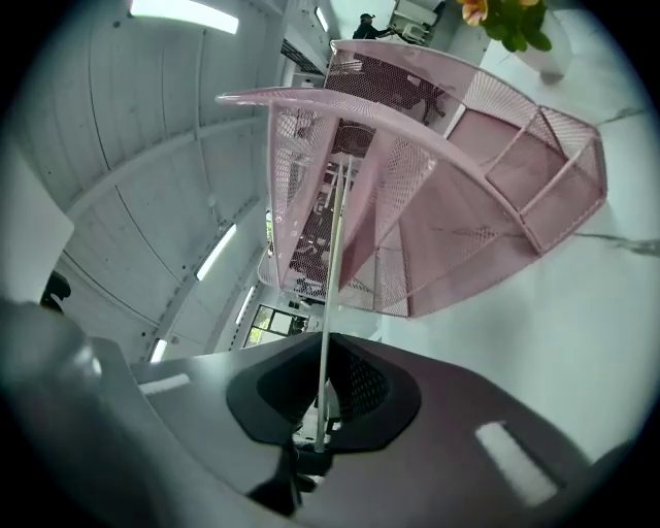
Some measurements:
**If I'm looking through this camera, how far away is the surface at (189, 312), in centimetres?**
220.6 cm.

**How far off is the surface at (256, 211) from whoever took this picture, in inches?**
153.5 in.

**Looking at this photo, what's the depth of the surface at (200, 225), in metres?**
2.112 m.

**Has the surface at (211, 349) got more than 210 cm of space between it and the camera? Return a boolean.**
True

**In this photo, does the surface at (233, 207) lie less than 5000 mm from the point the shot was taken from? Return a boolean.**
True

